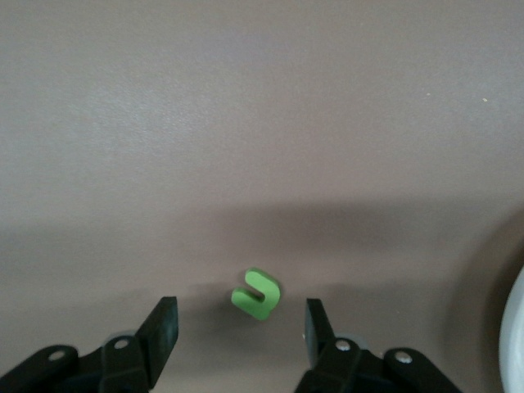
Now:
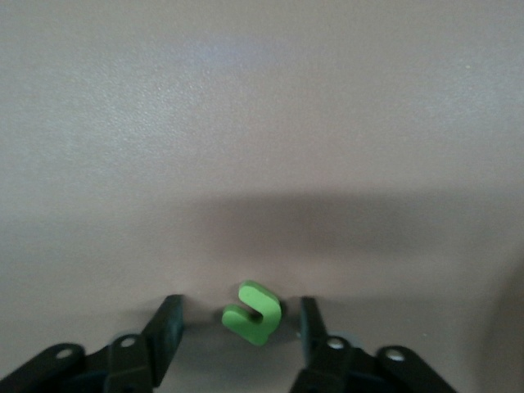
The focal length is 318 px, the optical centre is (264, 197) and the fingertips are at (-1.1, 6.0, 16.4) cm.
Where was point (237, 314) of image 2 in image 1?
[244, 294]
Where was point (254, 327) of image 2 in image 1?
[257, 305]
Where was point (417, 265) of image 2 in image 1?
[391, 255]
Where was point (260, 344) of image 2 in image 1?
[263, 319]
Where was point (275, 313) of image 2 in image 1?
[275, 293]
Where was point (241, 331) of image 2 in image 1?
[246, 308]
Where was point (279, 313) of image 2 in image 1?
[278, 294]
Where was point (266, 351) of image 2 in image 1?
[268, 324]
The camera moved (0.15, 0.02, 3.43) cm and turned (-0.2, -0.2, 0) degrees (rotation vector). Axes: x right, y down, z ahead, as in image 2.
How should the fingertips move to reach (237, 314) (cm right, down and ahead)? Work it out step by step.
Match in image 1: (244, 294)
Lens distortion: small
Without the rotation = (244, 294) rotated by (0.2, 0.2, 0) degrees = (245, 293)
Parallax in y = 293 - 314 = -21 px
Pixels from centre = 293 - 197 = 96 px
Depth = (focal length * move down - pixels from centre * move ahead) / parallax = (318 * 0.02 - 96 * 3.43) / (-21) = (6.36 - 329.28) / (-21) = -322.92 / (-21) = 15.4 cm
Right of the camera = (x - centre x) * depth / focal length = (237 - 264) * 15.4 / 318 = -1.3 cm
Down from the camera = (y - centre y) * depth / focal length = (314 - 197) * 15.4 / 318 = 5.7 cm
Offset = (right, down, depth) - fingertips = (-1.3, 5.7, 15.4) - (-1.1, 6.0, 16.4) = (-0.2, -0.3, -1.0) cm
Between the fingers? yes
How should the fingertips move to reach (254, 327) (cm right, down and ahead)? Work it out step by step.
Match in image 1: (257, 305)
Lens distortion: small
Without the rotation = (257, 305) rotated by (0.2, 0.2, 0) degrees = (258, 304)
Parallax in y = 304 - 327 = -23 px
Pixels from centre = 304 - 197 = 107 px
Depth = (focal length * move down - pixels from centre * move ahead) / parallax = (318 * 0.02 - 107 * 3.43) / (-23) = (6.36 - 367.01) / (-23) = -360.65 / (-23) = 15.7 cm
Right of the camera = (x - centre x) * depth / focal length = (254 - 264) * 15.7 / 318 = -0.5 cm
Down from the camera = (y - centre y) * depth / focal length = (327 - 197) * 15.7 / 318 = 6.4 cm
Offset = (right, down, depth) - fingertips = (-0.5, 6.4, 15.7) - (-1.1, 6.0, 16.4) = (0.6, 0.4, -0.7) cm
Between the fingers? yes
